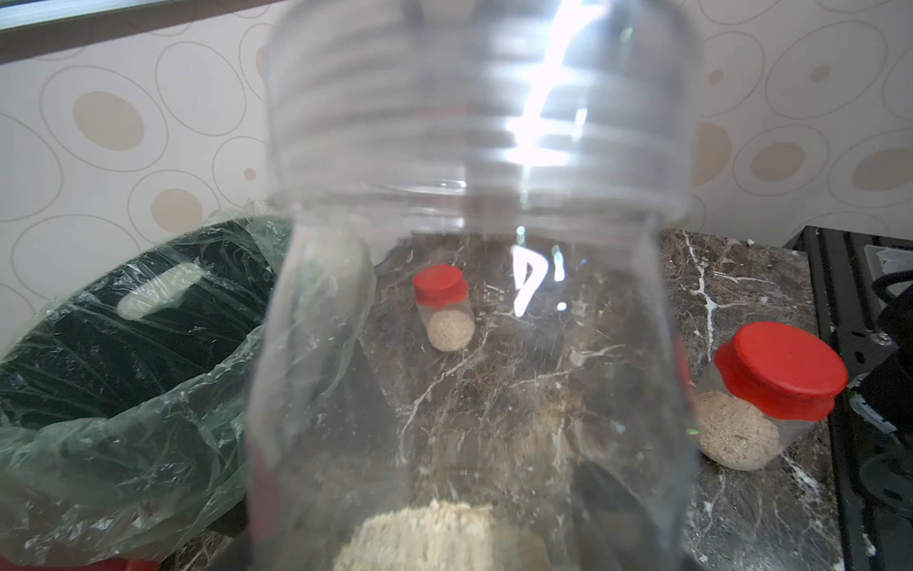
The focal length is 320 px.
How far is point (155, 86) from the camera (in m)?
0.40
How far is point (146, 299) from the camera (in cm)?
27.3
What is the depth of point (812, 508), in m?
0.28
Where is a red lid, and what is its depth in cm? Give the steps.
Position in the image: (781, 369)
Opposite edges: (758, 407), (804, 331)
Span in pixels = sqrt((804 - 758)^2 + (407 - 331)^2) = 89 px
Actual span: about 7.2 cm
Distance = focal length * actual span / span in pixels = 320 * 7.2 / 89 = 25.9 cm
